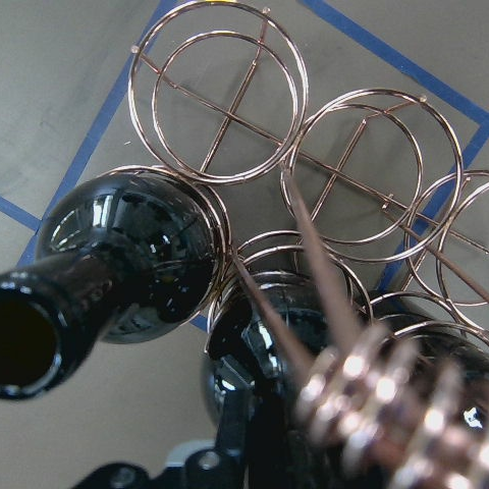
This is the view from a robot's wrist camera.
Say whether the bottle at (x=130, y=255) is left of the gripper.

yes

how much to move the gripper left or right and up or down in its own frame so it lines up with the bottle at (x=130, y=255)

left by 0.059 meters, up by 0.053 meters

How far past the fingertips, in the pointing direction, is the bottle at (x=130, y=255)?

0.021 meters

